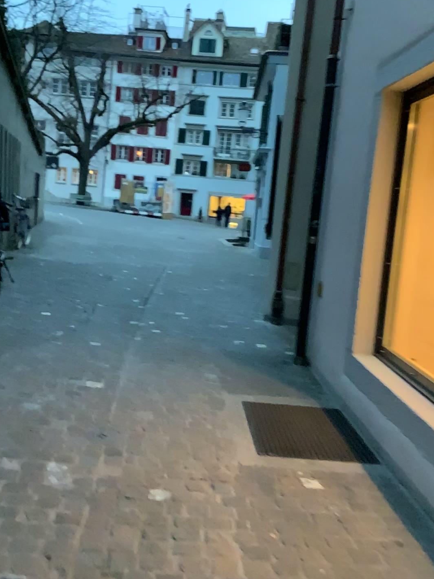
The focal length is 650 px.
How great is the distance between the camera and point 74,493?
2.71 meters

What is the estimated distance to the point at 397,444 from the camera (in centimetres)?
320

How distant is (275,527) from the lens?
263 centimetres

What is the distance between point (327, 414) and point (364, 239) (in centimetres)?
112

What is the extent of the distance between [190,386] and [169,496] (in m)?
1.66

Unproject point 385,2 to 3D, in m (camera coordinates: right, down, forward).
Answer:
(1.03, -1.75, 3.89)

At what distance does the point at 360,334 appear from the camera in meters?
4.26

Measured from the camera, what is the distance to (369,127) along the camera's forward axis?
4.17 meters

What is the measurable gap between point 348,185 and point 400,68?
42.0 inches

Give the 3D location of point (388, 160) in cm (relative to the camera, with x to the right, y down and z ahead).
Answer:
(108, -81, 407)

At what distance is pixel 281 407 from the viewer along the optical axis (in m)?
4.18

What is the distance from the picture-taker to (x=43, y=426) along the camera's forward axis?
11.1ft

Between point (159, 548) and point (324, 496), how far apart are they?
2.88 ft

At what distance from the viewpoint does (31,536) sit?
2.36 meters

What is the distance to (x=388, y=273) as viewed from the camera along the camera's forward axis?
4190mm

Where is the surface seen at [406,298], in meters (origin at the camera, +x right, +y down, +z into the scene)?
(1.21, 0.05, 4.19)
